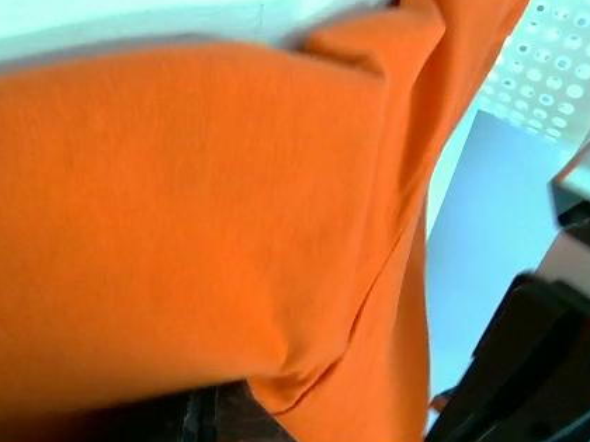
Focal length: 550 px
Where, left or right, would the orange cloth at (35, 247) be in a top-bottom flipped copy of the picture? Left
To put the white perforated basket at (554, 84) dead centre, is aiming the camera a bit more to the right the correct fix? Yes
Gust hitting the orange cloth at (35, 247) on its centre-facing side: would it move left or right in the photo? Left
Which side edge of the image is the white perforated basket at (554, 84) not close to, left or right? Left
